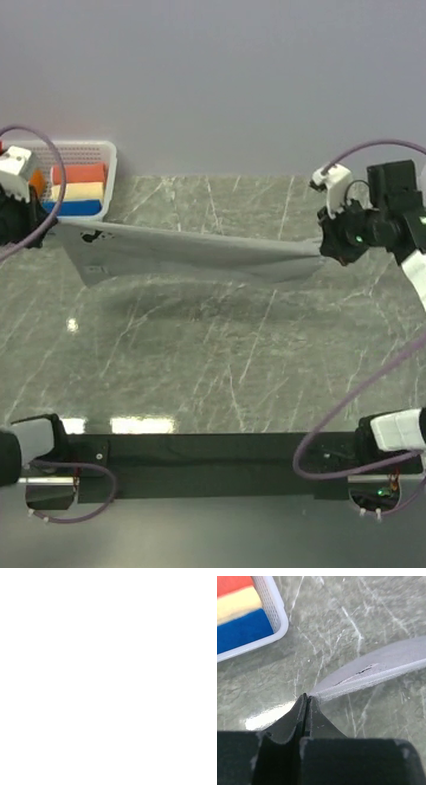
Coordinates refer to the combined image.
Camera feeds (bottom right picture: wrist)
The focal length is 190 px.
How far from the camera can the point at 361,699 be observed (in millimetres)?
452

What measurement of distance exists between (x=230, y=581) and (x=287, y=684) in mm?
260

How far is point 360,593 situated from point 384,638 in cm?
14.2

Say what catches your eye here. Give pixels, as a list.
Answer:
- towel (394,661)

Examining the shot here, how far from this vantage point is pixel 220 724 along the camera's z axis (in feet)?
1.331

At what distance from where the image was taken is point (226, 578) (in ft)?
1.321

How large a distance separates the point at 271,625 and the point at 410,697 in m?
0.373

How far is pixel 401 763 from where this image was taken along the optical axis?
0.102 ft

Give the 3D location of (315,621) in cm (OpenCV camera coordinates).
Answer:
(-1.6, -15.1, 48.2)

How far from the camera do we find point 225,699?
0.418 m

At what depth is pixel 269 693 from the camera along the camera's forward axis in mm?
432

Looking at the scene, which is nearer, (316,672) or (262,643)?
(262,643)

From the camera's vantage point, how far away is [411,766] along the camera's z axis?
31mm

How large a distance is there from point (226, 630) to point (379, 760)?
1.380ft

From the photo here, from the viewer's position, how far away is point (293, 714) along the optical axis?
103mm

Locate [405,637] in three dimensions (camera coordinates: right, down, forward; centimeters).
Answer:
(21.9, -11.2, 50.0)

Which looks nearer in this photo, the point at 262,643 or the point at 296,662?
the point at 262,643

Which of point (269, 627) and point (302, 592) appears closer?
point (269, 627)
